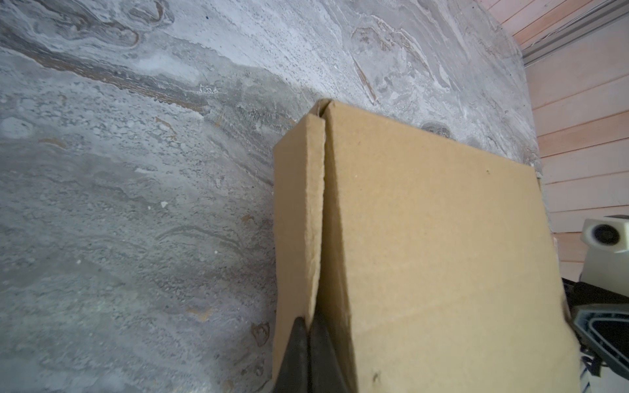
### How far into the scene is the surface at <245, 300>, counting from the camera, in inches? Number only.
6.0

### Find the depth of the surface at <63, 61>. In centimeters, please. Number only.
12.0

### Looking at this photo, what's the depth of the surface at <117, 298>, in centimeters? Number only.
11.9

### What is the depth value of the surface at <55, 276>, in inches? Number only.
4.3

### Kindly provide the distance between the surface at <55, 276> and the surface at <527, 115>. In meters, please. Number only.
0.814

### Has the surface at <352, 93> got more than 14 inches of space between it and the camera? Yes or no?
No.

